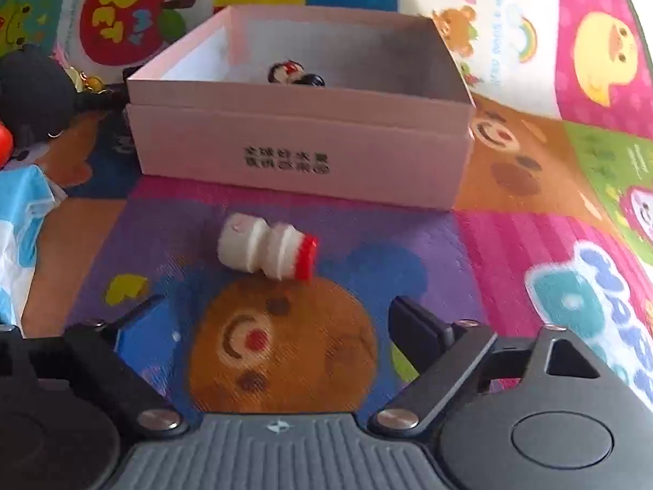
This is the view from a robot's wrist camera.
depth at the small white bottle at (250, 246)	178 mm
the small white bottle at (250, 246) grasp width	20 mm
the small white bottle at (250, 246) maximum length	44 mm
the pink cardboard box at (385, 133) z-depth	200 mm
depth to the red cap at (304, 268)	177 mm
